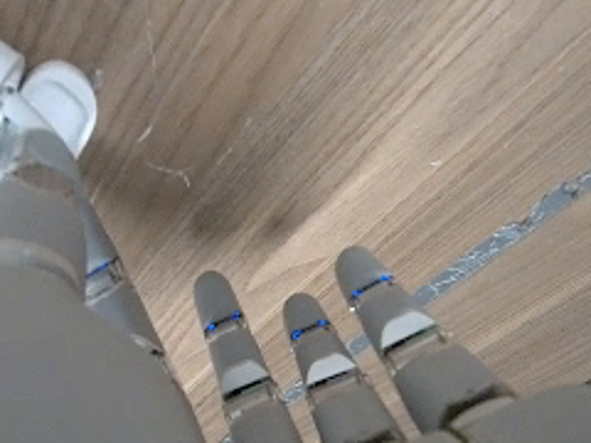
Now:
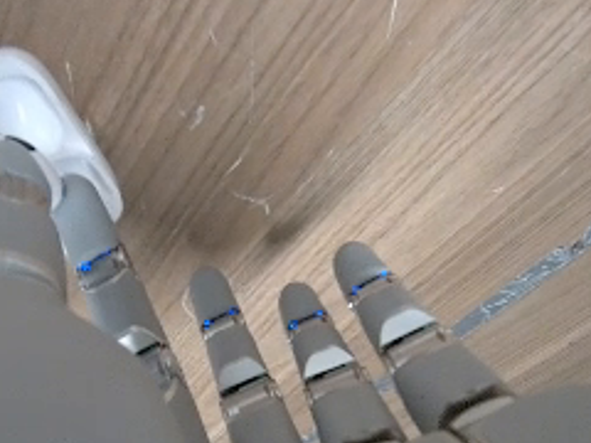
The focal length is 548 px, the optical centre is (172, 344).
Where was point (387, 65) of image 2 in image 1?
[300, 27]
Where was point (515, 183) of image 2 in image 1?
[454, 156]
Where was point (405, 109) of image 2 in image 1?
[325, 76]
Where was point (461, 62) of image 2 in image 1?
[382, 25]
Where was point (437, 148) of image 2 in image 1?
[364, 119]
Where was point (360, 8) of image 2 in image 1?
out of view
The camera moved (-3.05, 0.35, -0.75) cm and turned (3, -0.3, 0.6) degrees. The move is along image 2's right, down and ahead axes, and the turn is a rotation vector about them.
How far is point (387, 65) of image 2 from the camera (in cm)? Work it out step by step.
Same point in image 1: (300, 27)
Lens distortion: small, but non-square pixels can throw off triangulation
Depth by eye ≈ 17.5 cm
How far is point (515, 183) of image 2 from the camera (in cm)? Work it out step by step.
Same point in image 1: (454, 156)
Lens distortion: small, but non-square pixels can throw off triangulation
Depth by eye ≈ 22.8 cm
